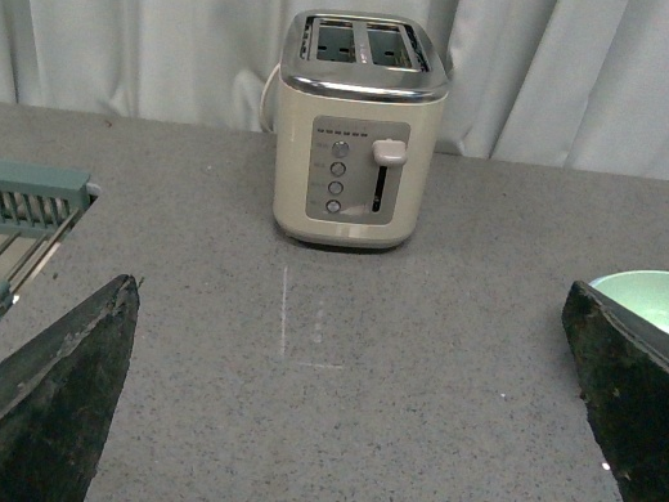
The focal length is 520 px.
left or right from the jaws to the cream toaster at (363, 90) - right
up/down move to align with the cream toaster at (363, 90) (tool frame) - down by 67 mm
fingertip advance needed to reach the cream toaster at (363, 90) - 334 mm
